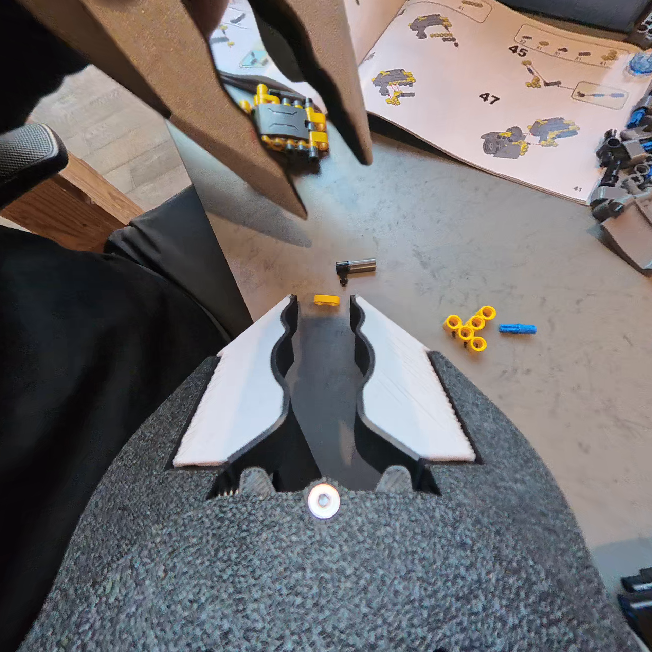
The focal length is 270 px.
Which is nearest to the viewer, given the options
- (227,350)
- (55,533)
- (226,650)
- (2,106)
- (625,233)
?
(226,650)

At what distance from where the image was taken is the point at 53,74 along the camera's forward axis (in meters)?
0.180

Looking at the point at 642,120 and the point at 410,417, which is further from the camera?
the point at 642,120

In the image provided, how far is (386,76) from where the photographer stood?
0.186 m

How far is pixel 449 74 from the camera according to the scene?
0.186m

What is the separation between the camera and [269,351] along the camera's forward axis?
9.6 centimetres

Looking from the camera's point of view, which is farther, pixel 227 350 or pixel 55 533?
pixel 55 533

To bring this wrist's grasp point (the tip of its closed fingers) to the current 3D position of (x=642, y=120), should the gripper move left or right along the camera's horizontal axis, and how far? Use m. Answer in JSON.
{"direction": "right", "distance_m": 0.189}

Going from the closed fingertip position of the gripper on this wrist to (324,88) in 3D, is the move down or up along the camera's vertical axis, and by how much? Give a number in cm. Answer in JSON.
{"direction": "up", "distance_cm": 8.3}

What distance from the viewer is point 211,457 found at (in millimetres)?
63

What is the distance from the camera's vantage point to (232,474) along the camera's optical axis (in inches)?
2.47

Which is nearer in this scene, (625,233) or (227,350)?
(227,350)

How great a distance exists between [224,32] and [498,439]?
1.161ft

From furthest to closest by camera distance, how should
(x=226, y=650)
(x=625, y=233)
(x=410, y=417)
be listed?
(x=625, y=233), (x=410, y=417), (x=226, y=650)

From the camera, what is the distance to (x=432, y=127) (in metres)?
0.179

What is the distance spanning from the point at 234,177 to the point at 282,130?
0.048m

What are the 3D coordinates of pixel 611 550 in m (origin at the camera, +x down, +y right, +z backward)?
(0.097, 0.123, -0.118)

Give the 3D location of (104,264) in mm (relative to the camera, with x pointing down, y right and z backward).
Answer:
(-48, -172, -213)

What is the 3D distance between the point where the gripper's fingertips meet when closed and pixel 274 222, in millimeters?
75

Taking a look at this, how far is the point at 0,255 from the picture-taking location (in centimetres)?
16.2

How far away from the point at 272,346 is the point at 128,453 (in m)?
0.049

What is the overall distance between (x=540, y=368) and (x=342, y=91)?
0.518 ft

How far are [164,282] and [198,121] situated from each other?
184mm

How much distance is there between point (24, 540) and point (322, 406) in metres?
0.133

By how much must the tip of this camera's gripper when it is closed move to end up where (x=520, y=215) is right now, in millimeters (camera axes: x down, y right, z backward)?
(-52, 116, -10)

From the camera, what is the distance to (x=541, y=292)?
0.493 ft

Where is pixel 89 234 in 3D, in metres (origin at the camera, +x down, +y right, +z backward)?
(-0.266, -0.688, -0.794)
